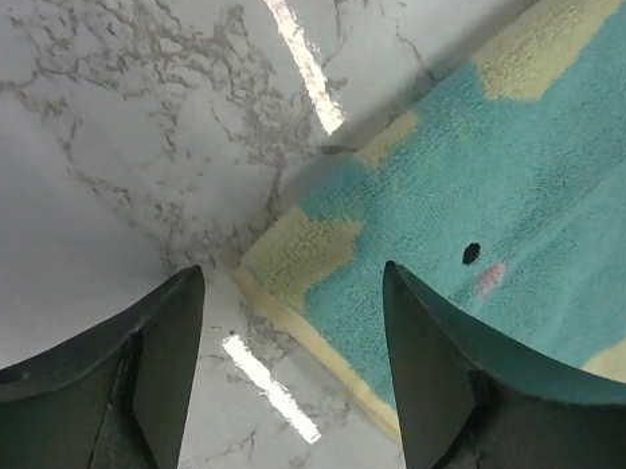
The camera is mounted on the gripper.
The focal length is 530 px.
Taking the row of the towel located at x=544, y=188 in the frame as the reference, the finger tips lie below it.
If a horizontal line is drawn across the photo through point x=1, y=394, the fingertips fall above it.
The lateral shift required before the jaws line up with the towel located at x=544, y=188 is 86 millimetres right.
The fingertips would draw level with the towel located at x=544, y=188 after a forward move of 39 millimetres.
